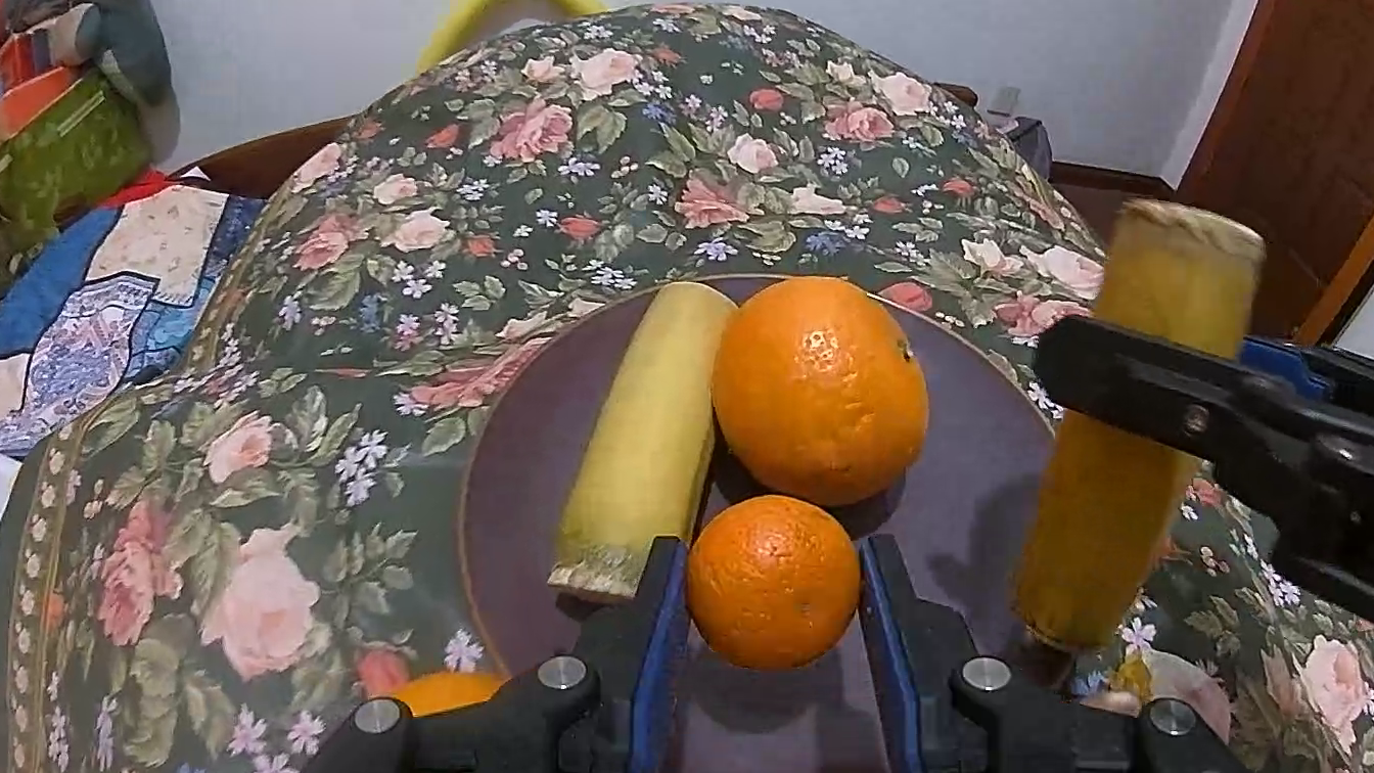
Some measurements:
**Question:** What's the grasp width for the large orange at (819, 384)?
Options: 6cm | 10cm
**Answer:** 6cm

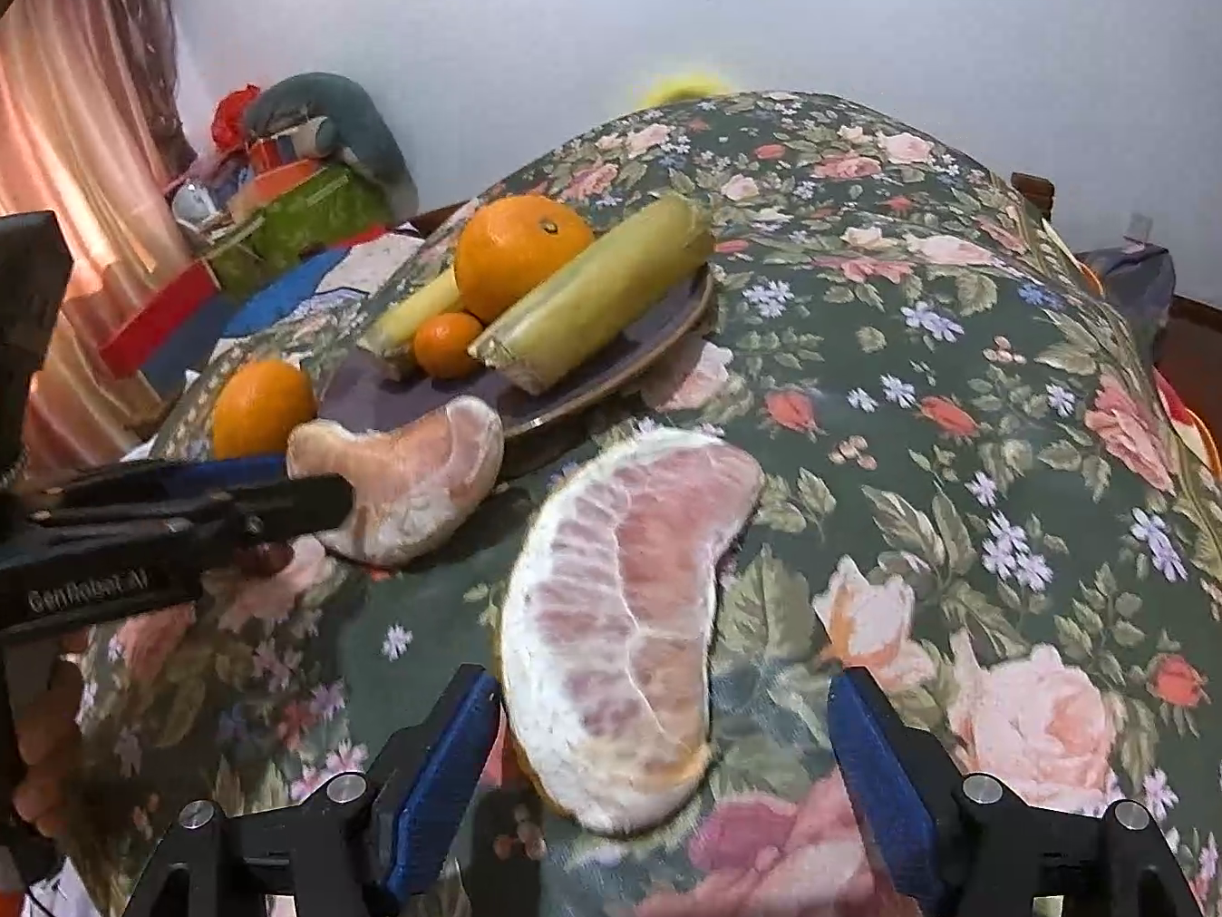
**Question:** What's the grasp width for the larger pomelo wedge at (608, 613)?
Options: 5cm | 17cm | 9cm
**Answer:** 5cm

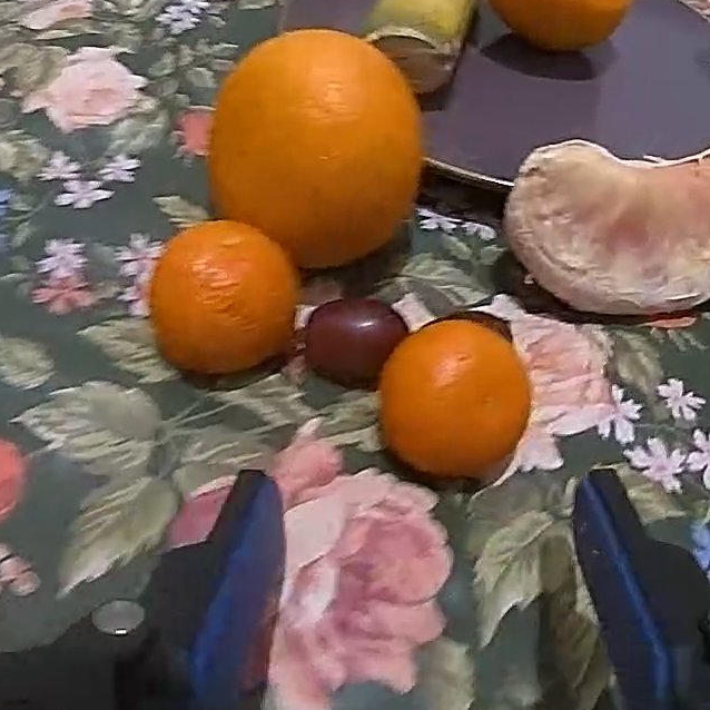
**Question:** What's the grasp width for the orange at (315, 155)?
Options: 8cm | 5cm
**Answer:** 5cm

